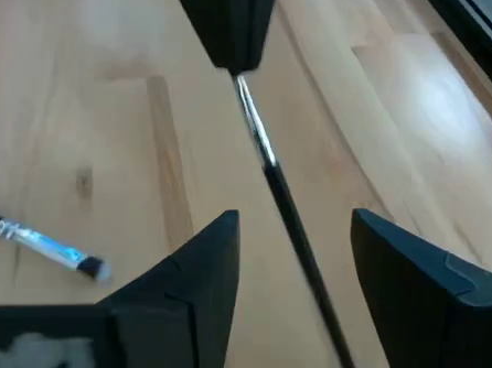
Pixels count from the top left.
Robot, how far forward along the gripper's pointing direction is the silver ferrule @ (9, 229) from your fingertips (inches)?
1.6 inches.
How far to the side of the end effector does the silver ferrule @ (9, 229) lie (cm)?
Left: 12.6 centimetres.
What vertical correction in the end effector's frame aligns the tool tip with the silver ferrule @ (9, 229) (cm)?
Down: 2.6 centimetres.
